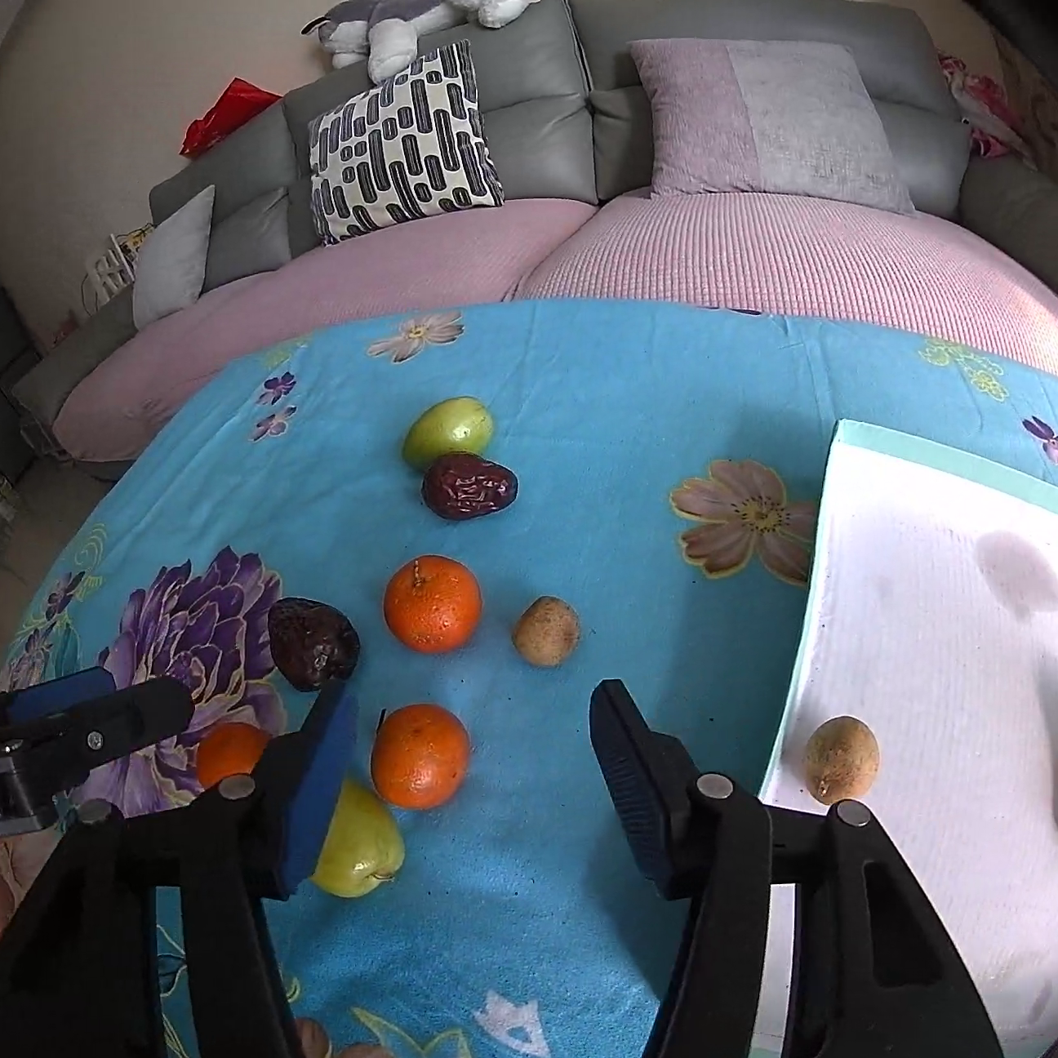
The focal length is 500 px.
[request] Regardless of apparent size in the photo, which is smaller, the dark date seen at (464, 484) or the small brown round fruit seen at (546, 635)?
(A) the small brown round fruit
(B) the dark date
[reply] A
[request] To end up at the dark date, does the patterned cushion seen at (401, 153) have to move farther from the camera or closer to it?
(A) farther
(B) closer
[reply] B
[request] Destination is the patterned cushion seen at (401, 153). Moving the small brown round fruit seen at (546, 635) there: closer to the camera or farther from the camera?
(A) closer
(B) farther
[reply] B
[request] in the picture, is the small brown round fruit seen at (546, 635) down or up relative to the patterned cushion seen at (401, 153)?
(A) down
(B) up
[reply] A
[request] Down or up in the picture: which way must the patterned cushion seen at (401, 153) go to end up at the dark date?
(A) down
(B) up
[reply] A
